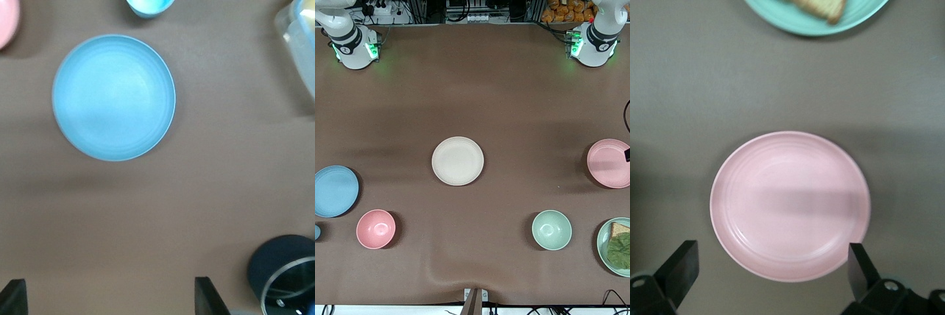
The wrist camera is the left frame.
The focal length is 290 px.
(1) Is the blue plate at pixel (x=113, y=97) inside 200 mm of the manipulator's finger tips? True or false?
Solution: false
